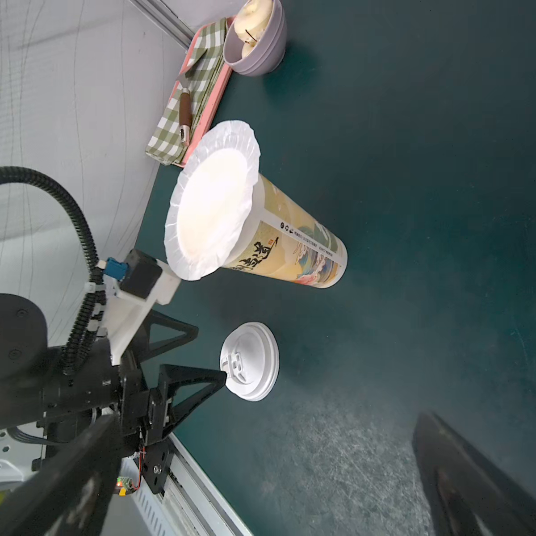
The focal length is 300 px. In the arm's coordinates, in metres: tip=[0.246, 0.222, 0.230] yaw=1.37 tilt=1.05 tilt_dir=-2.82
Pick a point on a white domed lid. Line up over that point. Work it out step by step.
White domed lid: pixel (249, 352)
Going straight down, the gripper lands at: (433, 412)
Offset right in the picture ≈ -0.194 m
Offset up in the picture ≈ 0.056 m
Picture right, in the arm's axes = (cos(yaw), sin(yaw)) = (cos(1.37), sin(1.37)) = (0.199, 0.980)
Picture up, in the arm's axes = (-sin(yaw), cos(yaw)) = (-0.980, 0.199)
Move = offset right × picture right + offset up × picture up = -0.194 × (0.199, 0.980) + 0.056 × (-0.980, 0.199) = (-0.093, -0.179) m
New position = tip + move = (0.246, 0.222) + (-0.093, -0.179) = (0.153, 0.043) m
Length of the move = √((-0.093)² + (-0.179)²) = 0.202 m
Lined up before the move (within 0.02 m)? 0.202 ≥ 0.02, so no
